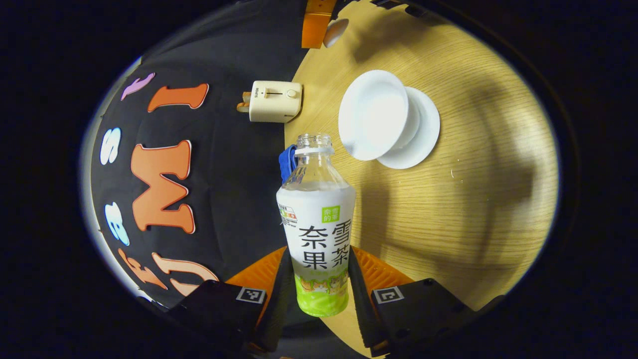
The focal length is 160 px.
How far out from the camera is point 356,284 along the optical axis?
82 millimetres

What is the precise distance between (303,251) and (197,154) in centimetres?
56.2

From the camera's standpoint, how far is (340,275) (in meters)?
0.113

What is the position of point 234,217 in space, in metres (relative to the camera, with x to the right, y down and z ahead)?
(-0.286, 0.135, 0.480)

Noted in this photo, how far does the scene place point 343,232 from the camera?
0.107 meters

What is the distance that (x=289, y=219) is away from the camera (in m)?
0.106

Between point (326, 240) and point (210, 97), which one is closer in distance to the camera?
point (326, 240)

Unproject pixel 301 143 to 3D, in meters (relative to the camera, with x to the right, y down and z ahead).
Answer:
(-0.013, -0.034, 0.117)

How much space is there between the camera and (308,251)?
0.345 feet

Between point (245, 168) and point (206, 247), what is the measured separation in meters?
0.357

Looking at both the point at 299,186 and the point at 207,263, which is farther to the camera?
the point at 207,263

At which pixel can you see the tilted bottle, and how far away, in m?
[319, 235], 0.101 m

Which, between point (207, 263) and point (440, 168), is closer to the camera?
point (440, 168)

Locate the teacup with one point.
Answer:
(374, 114)

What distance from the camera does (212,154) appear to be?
0.469m

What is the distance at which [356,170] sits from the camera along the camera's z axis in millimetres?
219

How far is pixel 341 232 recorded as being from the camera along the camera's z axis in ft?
0.348

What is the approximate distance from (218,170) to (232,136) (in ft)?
0.510

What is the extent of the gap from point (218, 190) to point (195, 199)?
96 mm
